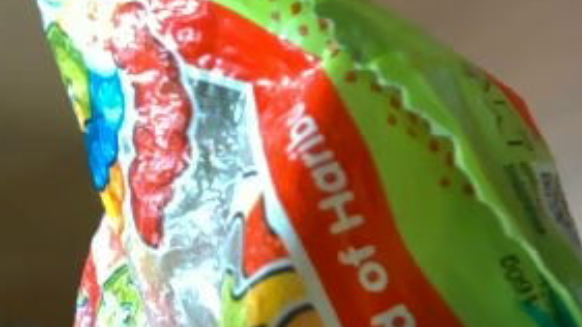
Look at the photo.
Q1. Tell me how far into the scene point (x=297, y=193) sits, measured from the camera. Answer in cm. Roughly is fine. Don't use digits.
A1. Seven centimetres.

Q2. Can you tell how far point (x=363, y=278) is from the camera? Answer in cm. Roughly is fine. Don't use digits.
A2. Six centimetres.

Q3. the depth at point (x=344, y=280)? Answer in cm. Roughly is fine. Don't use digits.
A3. Six centimetres.

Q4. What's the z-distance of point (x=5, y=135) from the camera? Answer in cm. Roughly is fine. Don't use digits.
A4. Sixty-nine centimetres.

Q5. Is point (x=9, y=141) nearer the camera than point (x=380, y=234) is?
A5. No.

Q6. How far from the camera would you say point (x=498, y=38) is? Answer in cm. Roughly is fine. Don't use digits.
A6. Thirty centimetres.

